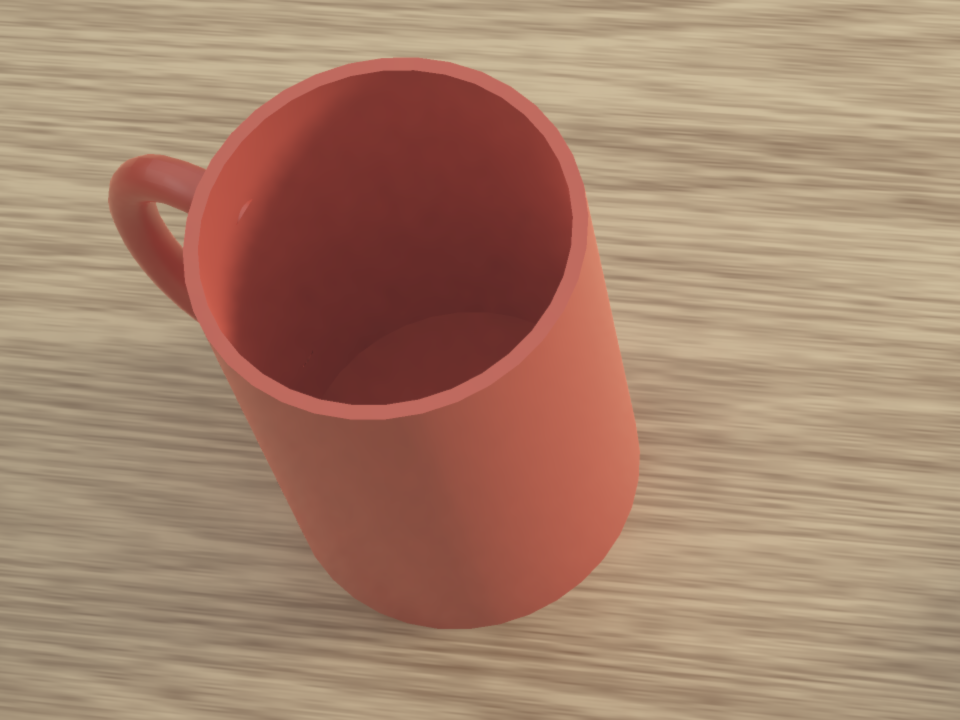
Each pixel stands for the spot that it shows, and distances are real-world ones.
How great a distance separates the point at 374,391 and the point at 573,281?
0.126 m

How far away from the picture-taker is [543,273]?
66.0 centimetres

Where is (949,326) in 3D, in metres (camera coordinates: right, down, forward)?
(0.107, -0.008, 0.680)

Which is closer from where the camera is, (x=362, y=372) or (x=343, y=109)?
(x=343, y=109)

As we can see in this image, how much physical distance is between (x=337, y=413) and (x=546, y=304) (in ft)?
0.391

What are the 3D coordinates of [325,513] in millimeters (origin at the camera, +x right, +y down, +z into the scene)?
(-32, 32, 621)

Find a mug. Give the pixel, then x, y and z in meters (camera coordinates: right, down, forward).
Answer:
(404, 297), at (-0.017, -0.014, 0.683)

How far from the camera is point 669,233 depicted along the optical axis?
0.700 m

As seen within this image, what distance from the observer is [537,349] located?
568mm

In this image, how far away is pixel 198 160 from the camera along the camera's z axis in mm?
727

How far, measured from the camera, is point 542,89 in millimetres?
722

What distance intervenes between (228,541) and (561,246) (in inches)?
4.31

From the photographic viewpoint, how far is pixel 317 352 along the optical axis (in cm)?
67.5

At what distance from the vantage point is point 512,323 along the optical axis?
0.691 metres

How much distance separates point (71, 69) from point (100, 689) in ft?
0.539

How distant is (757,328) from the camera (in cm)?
68.6

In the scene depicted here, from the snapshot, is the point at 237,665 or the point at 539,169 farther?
the point at 237,665

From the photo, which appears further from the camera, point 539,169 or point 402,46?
point 402,46
